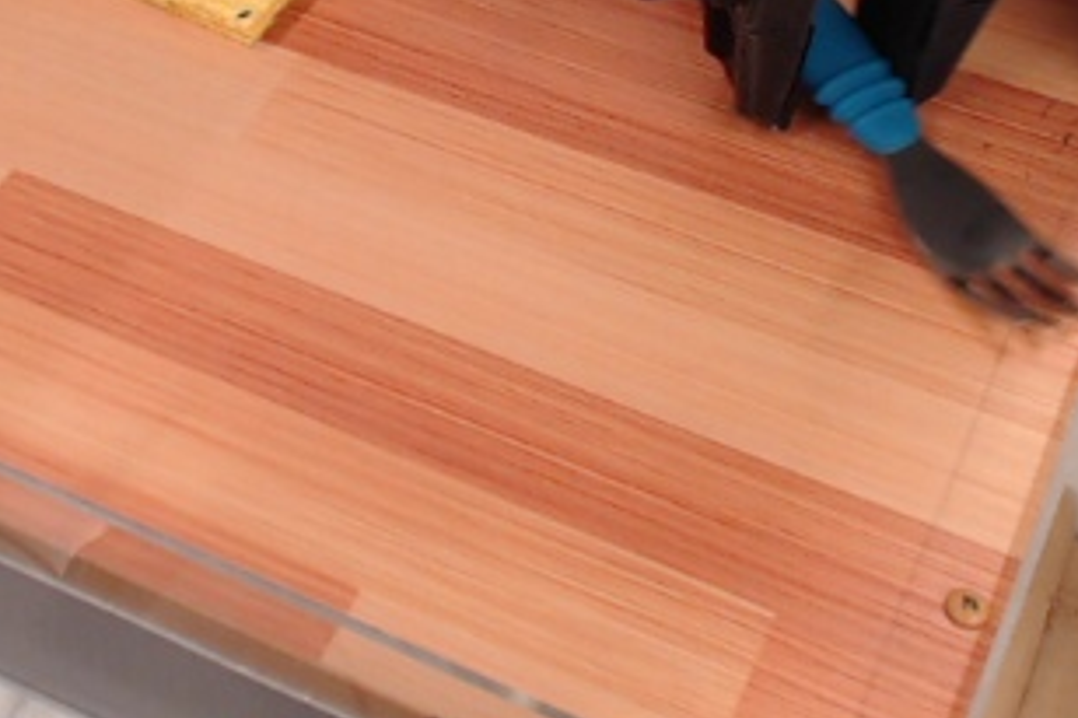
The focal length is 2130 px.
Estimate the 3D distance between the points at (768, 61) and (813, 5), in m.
0.017
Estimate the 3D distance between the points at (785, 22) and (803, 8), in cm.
0.5
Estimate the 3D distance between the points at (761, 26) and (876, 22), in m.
0.056
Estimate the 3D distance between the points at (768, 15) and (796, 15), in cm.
0.6
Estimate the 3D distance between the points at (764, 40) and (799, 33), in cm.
0.8
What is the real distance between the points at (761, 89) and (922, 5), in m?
0.040
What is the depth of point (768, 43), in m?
0.442
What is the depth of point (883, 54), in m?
0.480
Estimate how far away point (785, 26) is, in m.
0.439
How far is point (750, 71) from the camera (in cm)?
45.0
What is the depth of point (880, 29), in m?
0.480
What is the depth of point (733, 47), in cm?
47.2
